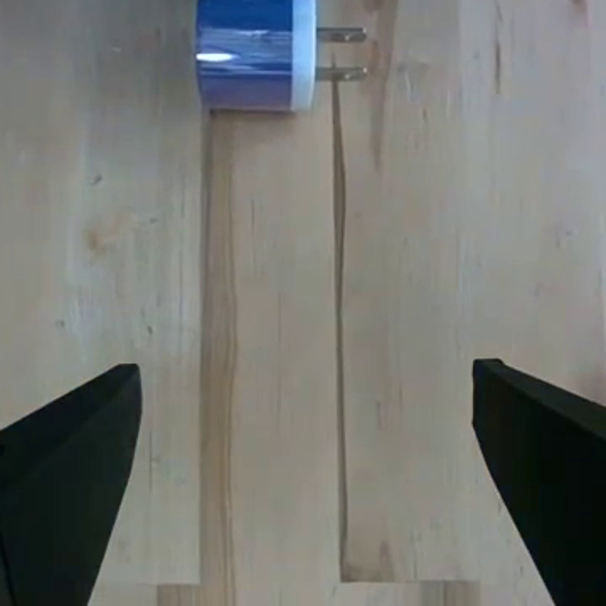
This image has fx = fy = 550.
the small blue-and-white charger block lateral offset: left by 1.4cm
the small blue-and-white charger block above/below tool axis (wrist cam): up by 6.8cm
